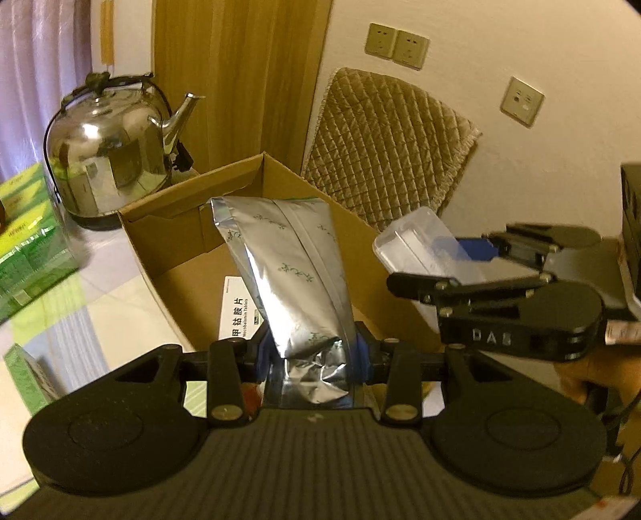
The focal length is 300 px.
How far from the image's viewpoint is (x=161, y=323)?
1.099ft

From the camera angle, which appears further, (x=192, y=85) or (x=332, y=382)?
(x=192, y=85)

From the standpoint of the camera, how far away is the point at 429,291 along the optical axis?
0.172 meters

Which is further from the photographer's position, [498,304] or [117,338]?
[117,338]

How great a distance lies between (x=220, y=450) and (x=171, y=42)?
25.37 inches

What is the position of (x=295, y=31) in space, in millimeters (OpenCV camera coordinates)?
(-55, -584, 620)

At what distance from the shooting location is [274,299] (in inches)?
4.29

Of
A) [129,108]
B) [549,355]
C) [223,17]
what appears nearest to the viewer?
[549,355]

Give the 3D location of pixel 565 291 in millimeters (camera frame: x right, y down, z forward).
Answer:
(127, 19, 112)

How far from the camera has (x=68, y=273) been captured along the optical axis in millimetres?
336

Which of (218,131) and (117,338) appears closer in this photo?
(117,338)

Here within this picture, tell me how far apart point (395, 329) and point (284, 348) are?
0.274 m

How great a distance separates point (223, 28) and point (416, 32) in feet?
1.483

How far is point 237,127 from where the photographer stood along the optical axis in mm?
706

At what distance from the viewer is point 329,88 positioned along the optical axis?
72.2 cm

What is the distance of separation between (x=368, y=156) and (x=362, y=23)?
0.387 m

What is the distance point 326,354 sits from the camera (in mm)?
107

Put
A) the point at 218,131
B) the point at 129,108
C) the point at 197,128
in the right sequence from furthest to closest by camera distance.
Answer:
the point at 218,131, the point at 197,128, the point at 129,108

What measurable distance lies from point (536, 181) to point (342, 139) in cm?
52.0

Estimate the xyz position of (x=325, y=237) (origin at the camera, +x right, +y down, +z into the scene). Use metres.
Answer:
(0.005, -0.008, 0.145)

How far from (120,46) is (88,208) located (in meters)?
0.504

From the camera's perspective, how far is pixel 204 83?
1.795 ft

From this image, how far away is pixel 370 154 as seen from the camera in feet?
2.448
